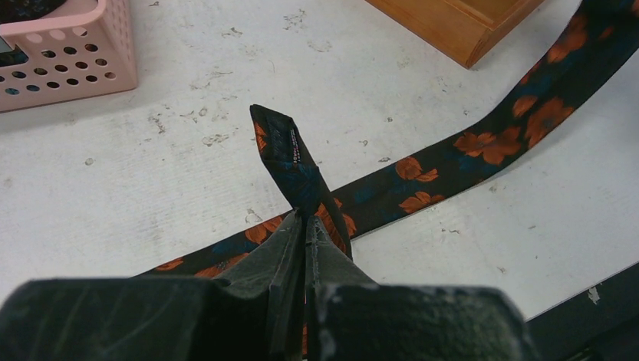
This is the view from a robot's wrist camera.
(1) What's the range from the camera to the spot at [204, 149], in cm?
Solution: 28 centimetres
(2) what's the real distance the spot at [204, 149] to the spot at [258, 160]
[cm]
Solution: 5 centimetres
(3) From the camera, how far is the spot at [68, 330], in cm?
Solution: 3 centimetres
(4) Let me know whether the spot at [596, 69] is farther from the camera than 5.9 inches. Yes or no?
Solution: yes
